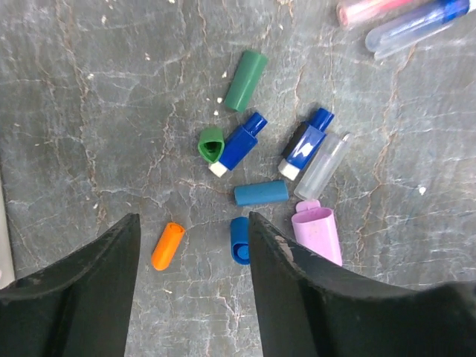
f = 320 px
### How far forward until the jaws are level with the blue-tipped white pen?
7.6 centimetres

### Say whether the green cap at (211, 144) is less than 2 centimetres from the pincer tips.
nope

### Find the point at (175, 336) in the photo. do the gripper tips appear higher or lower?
higher

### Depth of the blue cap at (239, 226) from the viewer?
19.1 centimetres

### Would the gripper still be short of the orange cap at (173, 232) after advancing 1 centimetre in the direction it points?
yep

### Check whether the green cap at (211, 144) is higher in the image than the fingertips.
yep

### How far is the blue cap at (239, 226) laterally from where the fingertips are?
right by 2.7 centimetres

